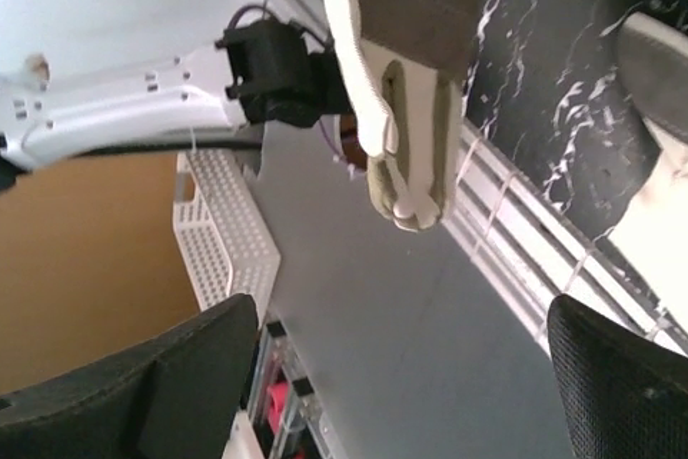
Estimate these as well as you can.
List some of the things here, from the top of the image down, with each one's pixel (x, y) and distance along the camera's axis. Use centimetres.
1. white wire rack: [521, 245]; 44.1 cm
2. white plastic basket: [226, 246]; 84.3 cm

